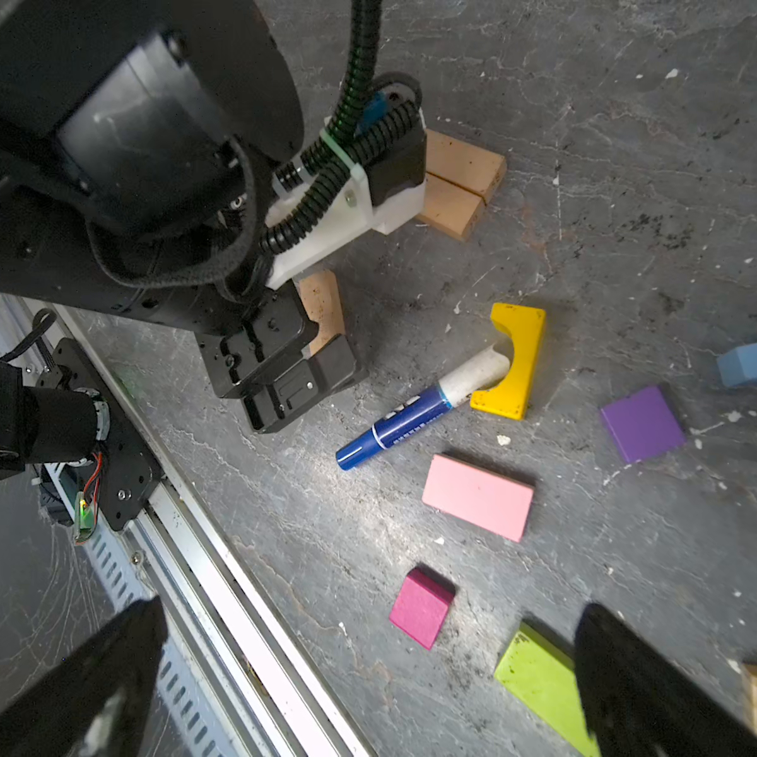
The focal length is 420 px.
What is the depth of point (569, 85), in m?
0.265
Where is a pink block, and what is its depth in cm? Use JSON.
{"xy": [467, 492], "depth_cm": 24.9}
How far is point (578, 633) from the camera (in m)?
0.096
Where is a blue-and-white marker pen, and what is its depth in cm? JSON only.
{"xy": [484, 369], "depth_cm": 24.9}
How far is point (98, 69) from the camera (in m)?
0.094
